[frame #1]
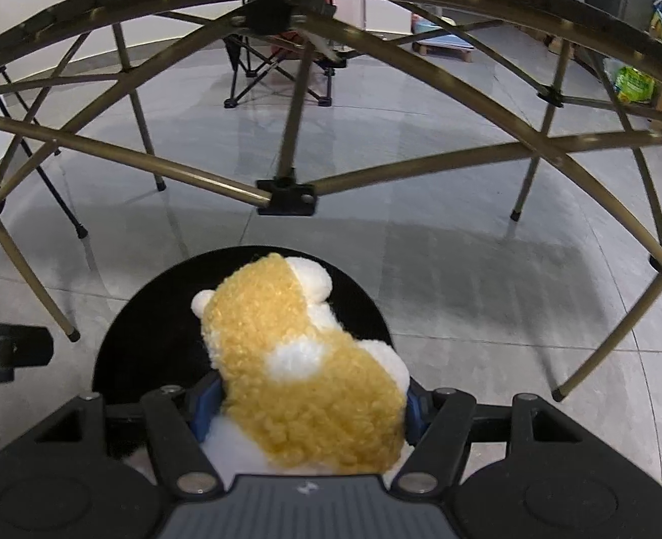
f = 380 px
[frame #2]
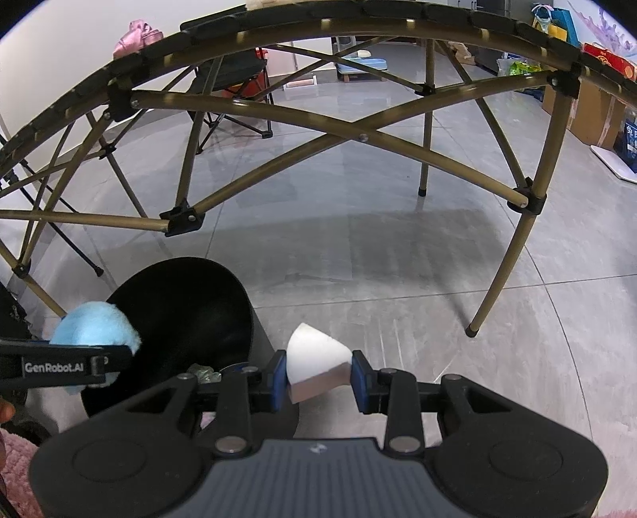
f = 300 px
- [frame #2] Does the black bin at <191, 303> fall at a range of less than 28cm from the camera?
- no
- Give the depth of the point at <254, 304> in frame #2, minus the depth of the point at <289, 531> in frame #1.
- 55.1cm
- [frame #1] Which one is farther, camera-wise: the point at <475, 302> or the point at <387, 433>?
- the point at <475, 302>
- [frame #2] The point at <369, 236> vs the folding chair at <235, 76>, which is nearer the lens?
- the point at <369, 236>
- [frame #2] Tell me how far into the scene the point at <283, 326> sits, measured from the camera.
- 55.7cm
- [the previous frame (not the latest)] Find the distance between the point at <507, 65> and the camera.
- 50.2cm
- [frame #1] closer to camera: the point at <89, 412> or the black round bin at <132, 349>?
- the point at <89, 412>
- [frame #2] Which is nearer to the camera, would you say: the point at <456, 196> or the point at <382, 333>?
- the point at <382, 333>
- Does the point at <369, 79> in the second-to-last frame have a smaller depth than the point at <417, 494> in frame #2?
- no
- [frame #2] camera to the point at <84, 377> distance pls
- 11.2cm
